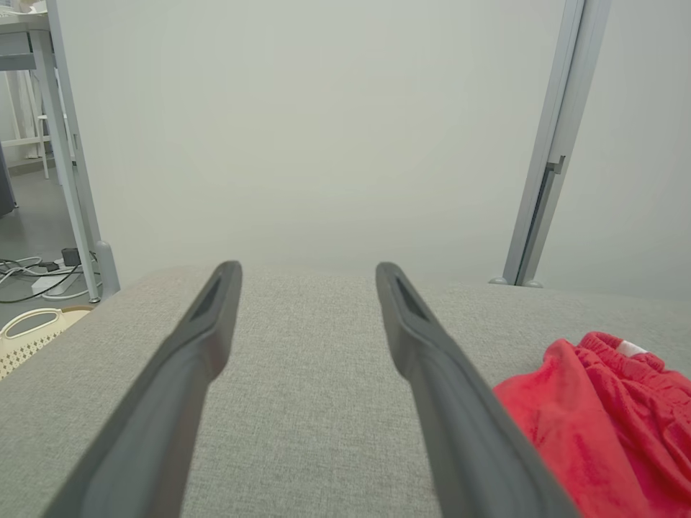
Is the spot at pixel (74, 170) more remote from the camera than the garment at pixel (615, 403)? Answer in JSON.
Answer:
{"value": true}
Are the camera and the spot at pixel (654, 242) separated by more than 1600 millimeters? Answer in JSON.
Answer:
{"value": false}
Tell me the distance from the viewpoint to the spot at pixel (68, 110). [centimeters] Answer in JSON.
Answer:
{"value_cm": 74.2}
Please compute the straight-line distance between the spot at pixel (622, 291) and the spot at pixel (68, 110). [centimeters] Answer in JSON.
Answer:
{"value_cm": 128.7}
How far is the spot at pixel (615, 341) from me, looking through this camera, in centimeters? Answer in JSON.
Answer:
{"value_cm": 31.1}
